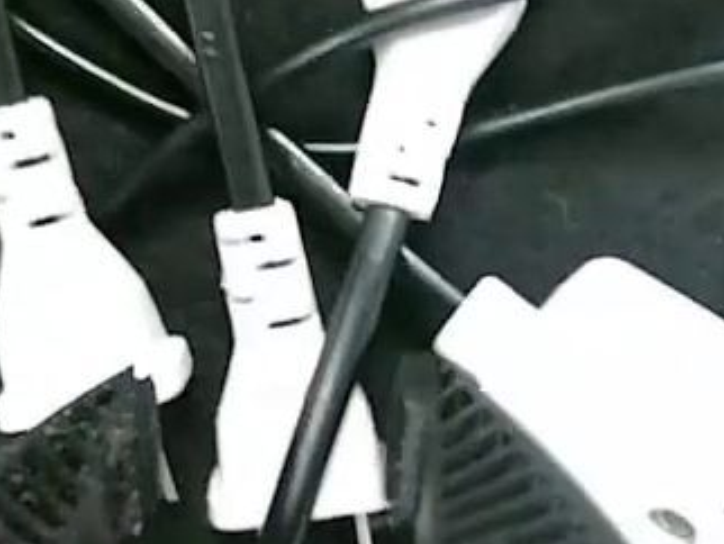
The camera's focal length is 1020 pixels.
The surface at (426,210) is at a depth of 11.9 centimetres.
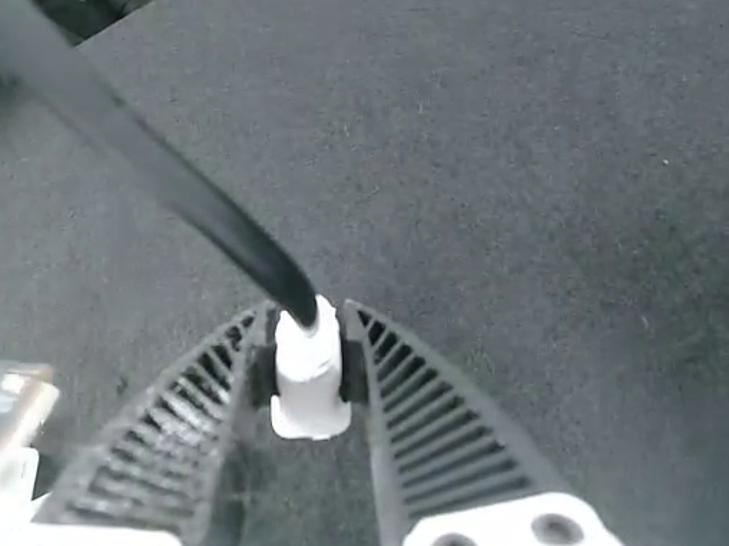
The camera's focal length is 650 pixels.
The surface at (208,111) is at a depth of 33.2 centimetres.
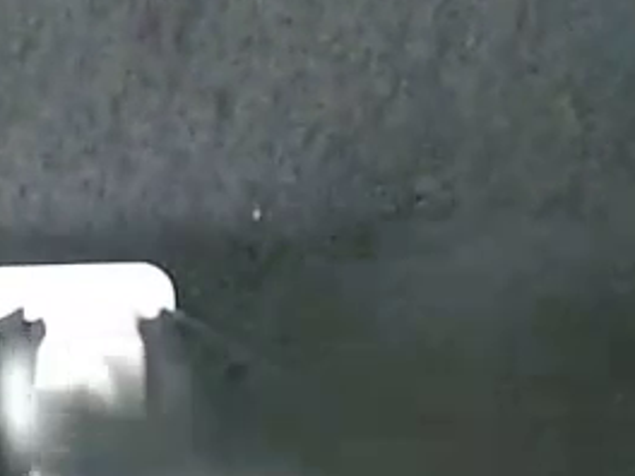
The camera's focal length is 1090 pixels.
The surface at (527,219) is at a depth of 13.7 centimetres.
